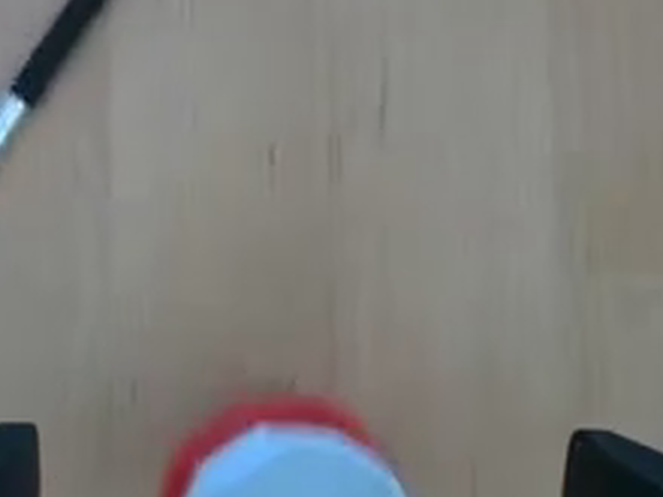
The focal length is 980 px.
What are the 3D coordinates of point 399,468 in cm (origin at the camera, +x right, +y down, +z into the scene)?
(1.3, 4.6, 20.3)

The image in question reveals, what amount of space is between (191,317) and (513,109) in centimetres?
8.1

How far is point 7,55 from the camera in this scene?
0.665 ft

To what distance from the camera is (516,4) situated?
21.8cm

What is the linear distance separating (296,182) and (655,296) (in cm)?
7.9

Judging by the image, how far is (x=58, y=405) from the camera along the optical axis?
196 millimetres

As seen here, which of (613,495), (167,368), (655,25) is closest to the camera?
(613,495)

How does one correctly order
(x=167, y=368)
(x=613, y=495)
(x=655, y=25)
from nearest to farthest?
(x=613, y=495), (x=167, y=368), (x=655, y=25)

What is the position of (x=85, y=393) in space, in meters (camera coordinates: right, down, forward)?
(-0.051, 0.030, 0.197)

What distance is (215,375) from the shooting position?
0.658 ft

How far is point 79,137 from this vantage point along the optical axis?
203 millimetres

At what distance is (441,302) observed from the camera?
0.683 feet

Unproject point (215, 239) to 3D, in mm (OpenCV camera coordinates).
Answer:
(-25, -2, 204)

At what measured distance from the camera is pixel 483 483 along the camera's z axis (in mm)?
205

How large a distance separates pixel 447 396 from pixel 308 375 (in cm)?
2.9

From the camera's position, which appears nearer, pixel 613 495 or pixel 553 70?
pixel 613 495

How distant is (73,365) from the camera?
7.75 inches

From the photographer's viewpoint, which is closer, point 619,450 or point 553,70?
point 619,450

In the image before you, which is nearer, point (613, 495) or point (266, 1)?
point (613, 495)

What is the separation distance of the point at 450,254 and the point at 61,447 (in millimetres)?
90

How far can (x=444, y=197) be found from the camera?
0.692 feet

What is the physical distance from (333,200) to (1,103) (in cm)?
7.3

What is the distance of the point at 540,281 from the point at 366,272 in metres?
0.037
